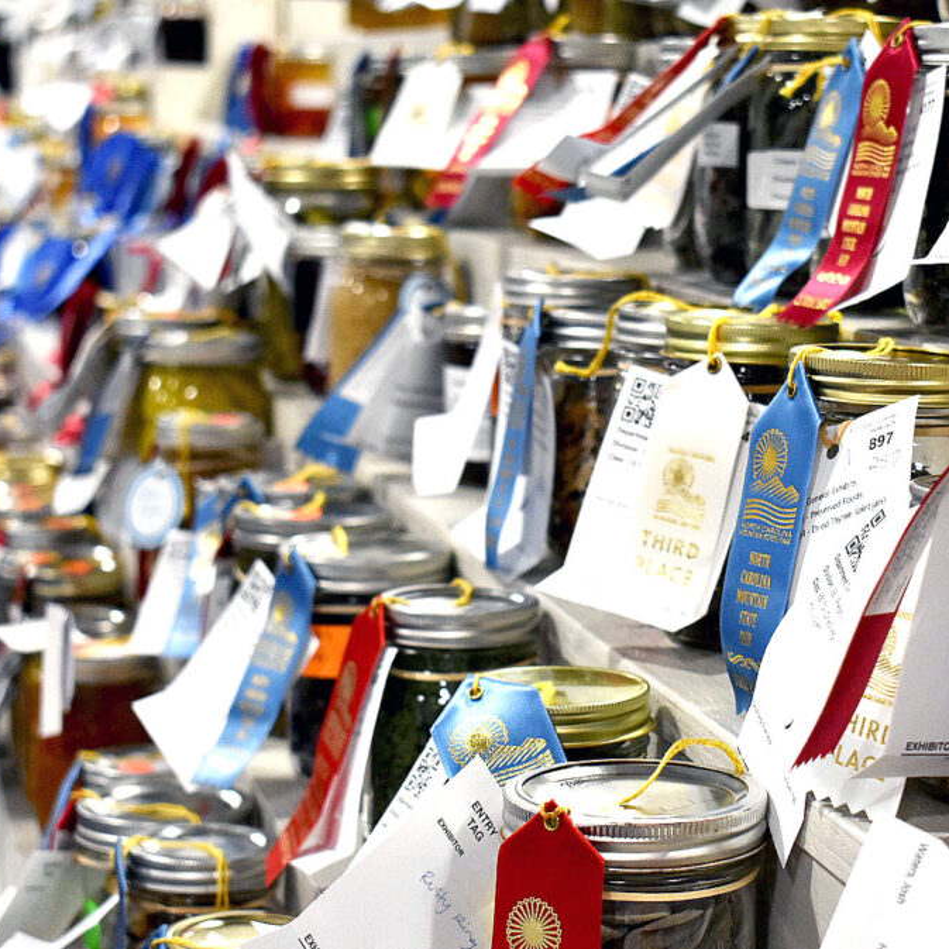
Query: Quick question, how long is the red ribbon at (865, 179)?
Result: Estimated 0.119 meters.
Query: which is larger the silver metal lid at (654, 815) or the blue ribbon at (767, 530)
Result: I'd go with the blue ribbon.
Query: Which sits closer to the camera, the red ribbon at (865, 179) or the silver metal lid at (654, 815), in this frame?
Result: The silver metal lid, it seems.
